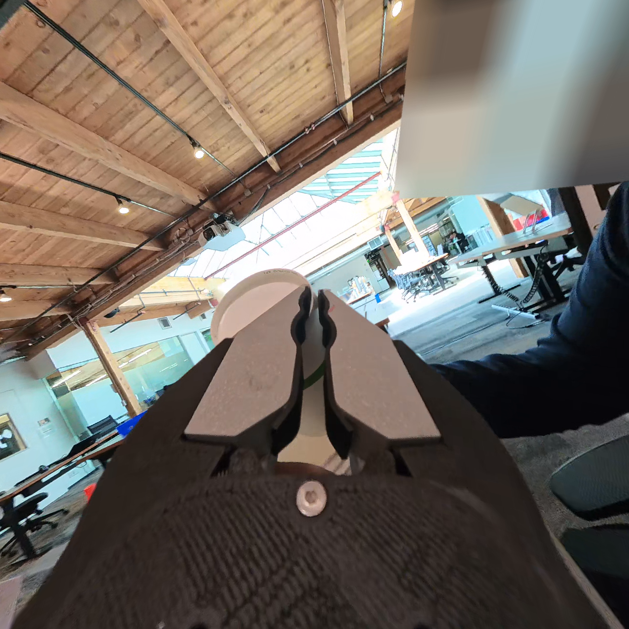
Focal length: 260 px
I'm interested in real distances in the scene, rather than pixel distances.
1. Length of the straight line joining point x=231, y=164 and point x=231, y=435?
~178.3 inches
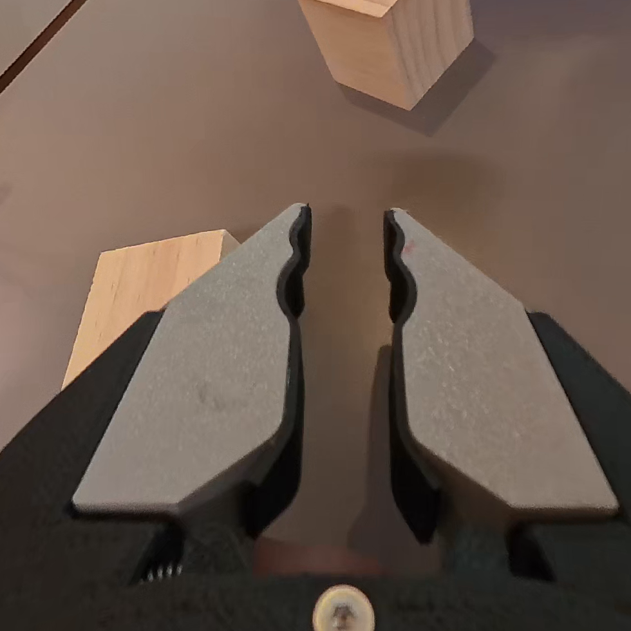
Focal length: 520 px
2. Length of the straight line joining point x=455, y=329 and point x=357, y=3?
~6.4 inches
